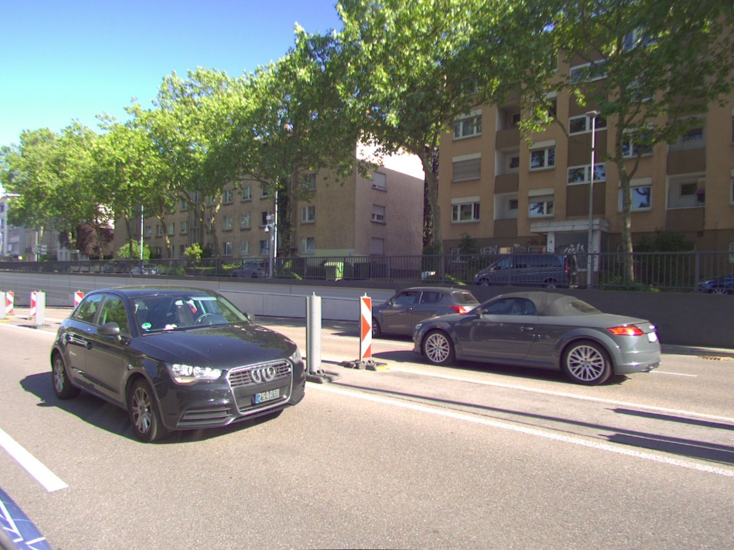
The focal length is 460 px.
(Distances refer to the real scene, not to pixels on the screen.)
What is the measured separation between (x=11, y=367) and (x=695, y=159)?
27.2 m

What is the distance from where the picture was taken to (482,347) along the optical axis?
25.2 feet

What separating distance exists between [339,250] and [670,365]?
32690mm

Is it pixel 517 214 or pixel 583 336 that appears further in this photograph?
pixel 517 214

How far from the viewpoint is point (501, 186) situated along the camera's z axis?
2867cm

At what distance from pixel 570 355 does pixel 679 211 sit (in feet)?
67.2

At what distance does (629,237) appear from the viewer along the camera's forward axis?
19413mm

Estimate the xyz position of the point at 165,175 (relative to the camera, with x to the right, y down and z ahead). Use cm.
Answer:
(-1552, -742, 3502)

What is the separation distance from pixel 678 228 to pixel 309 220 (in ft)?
89.7

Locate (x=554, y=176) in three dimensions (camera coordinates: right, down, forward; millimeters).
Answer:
(10825, -5529, 26593)

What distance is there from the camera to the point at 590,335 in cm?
665

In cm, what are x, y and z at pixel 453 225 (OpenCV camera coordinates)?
(584, -323, 3079)

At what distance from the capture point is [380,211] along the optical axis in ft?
130

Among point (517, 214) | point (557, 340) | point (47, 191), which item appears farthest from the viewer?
point (47, 191)

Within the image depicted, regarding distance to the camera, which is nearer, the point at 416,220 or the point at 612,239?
the point at 612,239

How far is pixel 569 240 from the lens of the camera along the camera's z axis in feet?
79.0

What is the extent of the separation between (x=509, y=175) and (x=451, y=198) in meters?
4.20

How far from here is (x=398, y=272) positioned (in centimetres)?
4144

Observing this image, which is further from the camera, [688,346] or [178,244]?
[178,244]

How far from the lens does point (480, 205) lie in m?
29.6

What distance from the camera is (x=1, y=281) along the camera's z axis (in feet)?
183

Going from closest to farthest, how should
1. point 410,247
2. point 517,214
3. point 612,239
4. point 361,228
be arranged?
point 612,239
point 517,214
point 361,228
point 410,247

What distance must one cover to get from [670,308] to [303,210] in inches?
1302
